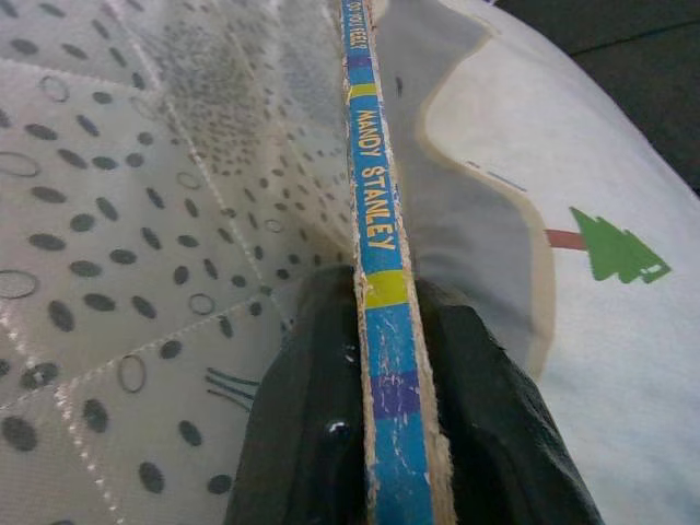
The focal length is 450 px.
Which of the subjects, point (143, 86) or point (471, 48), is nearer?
point (143, 86)

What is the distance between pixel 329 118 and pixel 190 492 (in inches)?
9.56

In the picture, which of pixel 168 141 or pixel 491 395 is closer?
pixel 491 395

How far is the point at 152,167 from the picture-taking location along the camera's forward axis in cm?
15.0

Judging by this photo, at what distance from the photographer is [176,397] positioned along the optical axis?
0.386 ft

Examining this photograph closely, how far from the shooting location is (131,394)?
0.109m

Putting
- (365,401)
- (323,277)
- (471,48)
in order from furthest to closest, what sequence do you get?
(471,48) > (323,277) > (365,401)

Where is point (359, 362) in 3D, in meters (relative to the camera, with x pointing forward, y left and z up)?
(0.064, -0.001, -0.014)

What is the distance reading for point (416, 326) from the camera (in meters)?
0.065

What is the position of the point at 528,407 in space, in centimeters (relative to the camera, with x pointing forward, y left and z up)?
(6.1, -2.4, -2.0)

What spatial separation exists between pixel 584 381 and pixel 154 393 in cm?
14.7

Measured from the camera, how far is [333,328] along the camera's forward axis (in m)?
0.068

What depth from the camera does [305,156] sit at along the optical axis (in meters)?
0.242

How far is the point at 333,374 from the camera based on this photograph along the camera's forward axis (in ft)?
0.204

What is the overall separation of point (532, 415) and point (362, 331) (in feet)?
0.084

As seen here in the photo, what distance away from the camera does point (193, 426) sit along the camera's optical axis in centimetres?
11.7

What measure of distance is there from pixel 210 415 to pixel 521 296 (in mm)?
139

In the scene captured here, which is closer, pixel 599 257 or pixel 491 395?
pixel 491 395

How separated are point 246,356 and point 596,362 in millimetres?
128

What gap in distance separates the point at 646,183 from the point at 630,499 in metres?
0.149

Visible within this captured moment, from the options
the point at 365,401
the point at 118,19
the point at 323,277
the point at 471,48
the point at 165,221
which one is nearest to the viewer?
the point at 365,401

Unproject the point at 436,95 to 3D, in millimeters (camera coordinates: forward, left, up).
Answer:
(295, -56, 110)

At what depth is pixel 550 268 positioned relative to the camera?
7.73 inches
